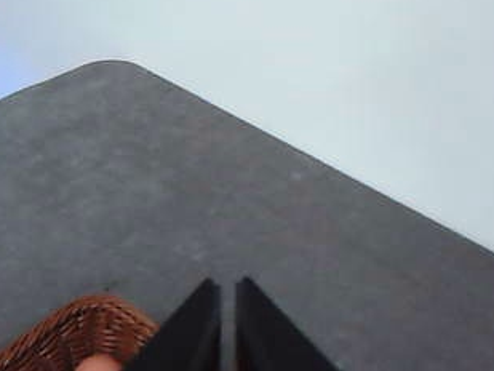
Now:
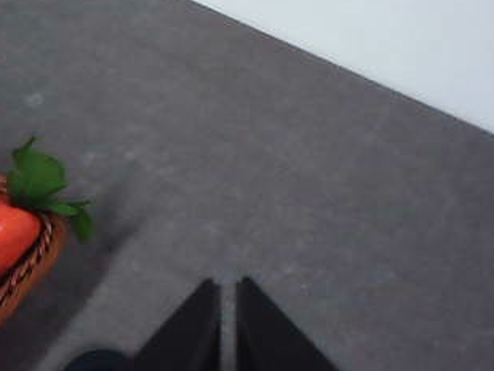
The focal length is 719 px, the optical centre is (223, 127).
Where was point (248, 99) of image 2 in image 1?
[462, 316]
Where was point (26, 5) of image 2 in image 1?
[243, 197]
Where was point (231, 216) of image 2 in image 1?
out of view
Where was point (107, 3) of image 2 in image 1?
[319, 201]
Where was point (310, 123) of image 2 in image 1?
out of view
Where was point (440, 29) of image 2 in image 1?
out of view
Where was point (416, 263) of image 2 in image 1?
out of view
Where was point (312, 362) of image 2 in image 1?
on the gripper
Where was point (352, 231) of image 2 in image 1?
out of view
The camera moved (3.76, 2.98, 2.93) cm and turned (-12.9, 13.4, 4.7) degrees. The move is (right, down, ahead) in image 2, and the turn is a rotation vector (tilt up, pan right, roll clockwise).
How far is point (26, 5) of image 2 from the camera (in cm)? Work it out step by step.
Match in image 1: (243, 197)
Lens distortion: small
Corrected for the turn = (243, 197) rotated by (12.9, -13.4, -4.7) degrees = (71, 39)
Parallax in x = 71 − 26 = 45 px
Pixels from centre = 71 − 223 = -152 px
Depth = (focal length × move right − pixels from centre × move ahead) / parallax = (719 × 3.76 − (-152) × 2.93) / 45 = (2703.44 − (-445.36)) / 45 = 3148.8 / 45 = 70.0 cm
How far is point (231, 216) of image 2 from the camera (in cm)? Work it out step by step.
Match in image 1: out of view, so can't triangulate
Estimated depth ≈ 55.1 cm
